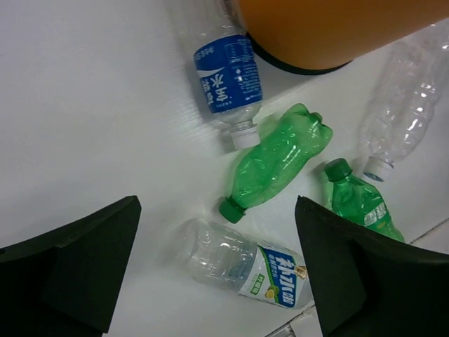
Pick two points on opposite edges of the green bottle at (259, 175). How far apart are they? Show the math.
True size ≈ 15.9 cm
Edge pixels: (221, 213), (320, 115)
Size in the image = sqrt((320 - 221)^2 + (213 - 115)^2) = 139 px
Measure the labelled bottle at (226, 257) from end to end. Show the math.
True size ≈ 16.2 cm
Edge pixels: (173, 240), (304, 284)
Size in the image = sqrt((304 - 173)^2 + (284 - 240)^2) = 138 px
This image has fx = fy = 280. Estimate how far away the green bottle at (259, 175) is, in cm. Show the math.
Depth = focal length * true size / size in the image = 280 * 15.9 / 139 = 32.0 cm
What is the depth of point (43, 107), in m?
0.29
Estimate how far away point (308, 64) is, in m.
0.34
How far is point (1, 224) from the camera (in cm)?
28.6
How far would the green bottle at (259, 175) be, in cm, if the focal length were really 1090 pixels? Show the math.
Depth = focal length * true size / size in the image = 1090 * 15.9 / 139 = 124.7 cm
